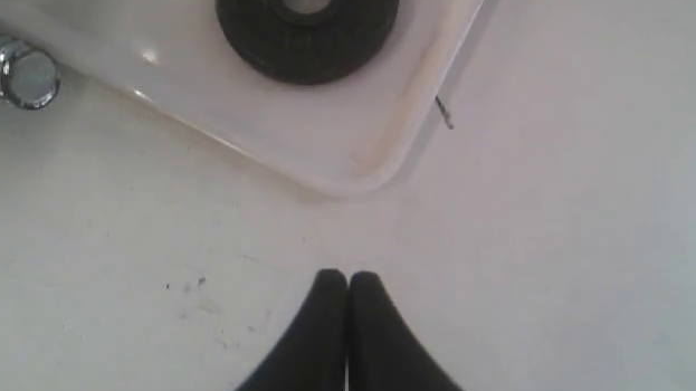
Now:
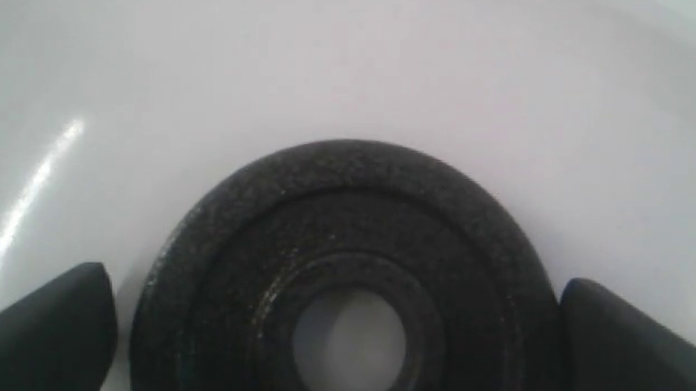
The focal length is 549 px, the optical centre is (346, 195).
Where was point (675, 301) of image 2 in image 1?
[424, 15]
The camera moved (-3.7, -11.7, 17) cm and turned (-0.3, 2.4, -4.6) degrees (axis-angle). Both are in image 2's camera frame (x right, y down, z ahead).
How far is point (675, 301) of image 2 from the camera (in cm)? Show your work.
Same point in image 1: (424, 15)
Lens distortion: small
Without the rotation = (424, 15) rotated by (0.3, -2.4, 4.6) degrees = (415, 19)
Shift in y = 19 - 301 = -282 px
Pixels from centre = 19 - 195 = -176 px
Depth = (focal length * move down - pixels from centre * move ahead) / shift = (549 * (-11.7) - (-176) * 17) / (-282) = (-6423.3 - (-2992)) / (-282) = -3431.3 / (-282) = 12.2 cm
